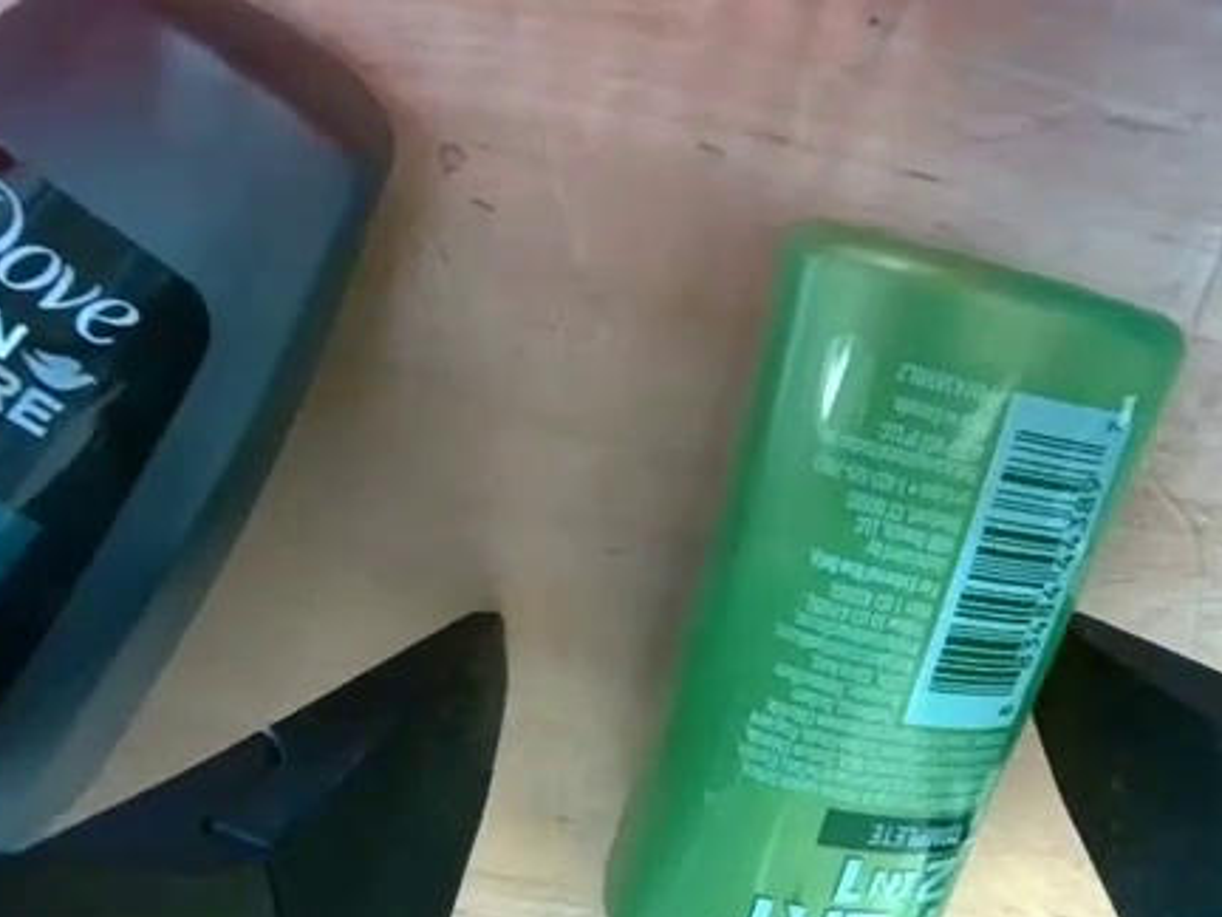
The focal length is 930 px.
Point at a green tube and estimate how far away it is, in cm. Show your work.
Position in the image: (915, 652)
Endpoints: (694, 605), (1034, 703)
Size in the image = √((1034 - 694)² + (703 - 605)²) = 354 px
Real size ≈ 3.3 cm
Distance = focal length × real size / size in the image = 930 × 3.3 / 354 = 8.7 cm
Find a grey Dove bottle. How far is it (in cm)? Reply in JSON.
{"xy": [29, 369], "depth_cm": 7.1}
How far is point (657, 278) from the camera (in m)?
0.098
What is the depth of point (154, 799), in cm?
6.4
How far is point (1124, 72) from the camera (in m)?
0.093
